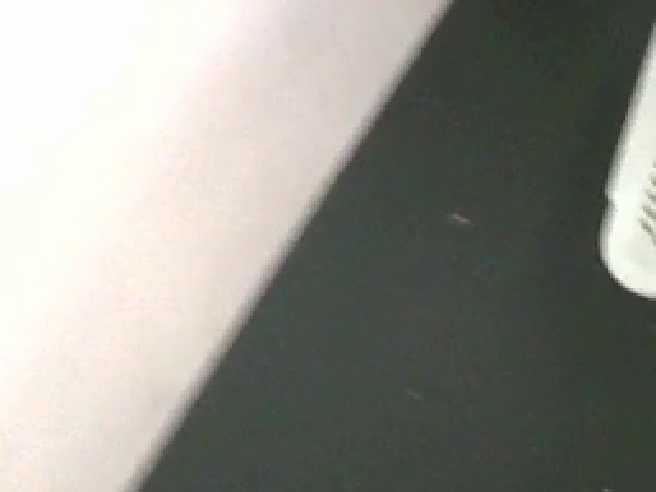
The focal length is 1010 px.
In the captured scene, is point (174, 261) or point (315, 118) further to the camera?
point (315, 118)

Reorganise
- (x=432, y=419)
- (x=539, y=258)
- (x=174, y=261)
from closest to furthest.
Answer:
(x=432, y=419), (x=539, y=258), (x=174, y=261)

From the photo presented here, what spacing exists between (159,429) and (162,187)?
0.552 ft

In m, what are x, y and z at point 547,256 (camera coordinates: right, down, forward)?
(0.144, 0.007, 0.647)

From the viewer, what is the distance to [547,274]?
2.088ft

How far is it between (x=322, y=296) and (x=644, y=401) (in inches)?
10.45

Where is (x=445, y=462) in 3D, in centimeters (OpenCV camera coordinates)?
(6.9, 12.7, 57.6)

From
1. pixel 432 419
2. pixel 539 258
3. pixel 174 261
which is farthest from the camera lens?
pixel 174 261

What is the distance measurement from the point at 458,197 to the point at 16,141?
0.298 metres

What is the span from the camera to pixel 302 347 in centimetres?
70.2

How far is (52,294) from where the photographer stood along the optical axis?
2.108 ft

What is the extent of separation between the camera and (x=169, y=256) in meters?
0.709

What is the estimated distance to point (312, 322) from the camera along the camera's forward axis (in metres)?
0.714

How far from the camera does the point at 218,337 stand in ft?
2.449

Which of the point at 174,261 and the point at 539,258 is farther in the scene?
the point at 174,261

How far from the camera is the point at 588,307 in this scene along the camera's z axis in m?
0.600

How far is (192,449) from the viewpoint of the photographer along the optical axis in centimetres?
68.8

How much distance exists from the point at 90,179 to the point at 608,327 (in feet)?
1.101

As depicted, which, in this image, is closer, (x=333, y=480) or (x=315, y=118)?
(x=333, y=480)

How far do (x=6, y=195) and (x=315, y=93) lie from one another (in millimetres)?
275

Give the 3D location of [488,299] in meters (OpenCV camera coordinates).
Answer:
(0.105, 0.035, 0.645)

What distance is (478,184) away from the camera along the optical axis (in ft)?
2.387

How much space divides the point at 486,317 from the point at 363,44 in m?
0.303
